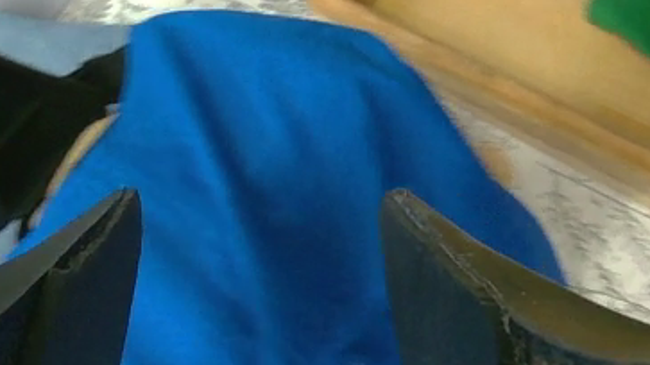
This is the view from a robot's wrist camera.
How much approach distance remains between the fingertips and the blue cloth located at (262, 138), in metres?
around 0.047 metres
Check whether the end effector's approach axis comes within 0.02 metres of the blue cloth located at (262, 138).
no
